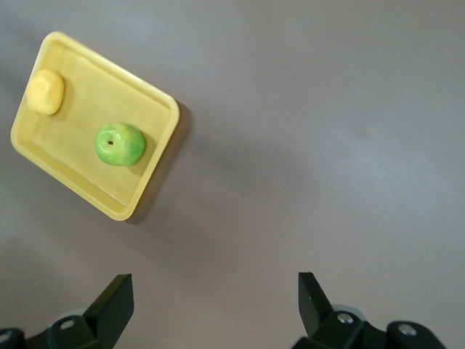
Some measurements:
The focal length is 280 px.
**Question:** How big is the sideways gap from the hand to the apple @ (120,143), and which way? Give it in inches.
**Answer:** left 7.1 inches

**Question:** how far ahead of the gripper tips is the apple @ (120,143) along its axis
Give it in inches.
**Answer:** 12.9 inches

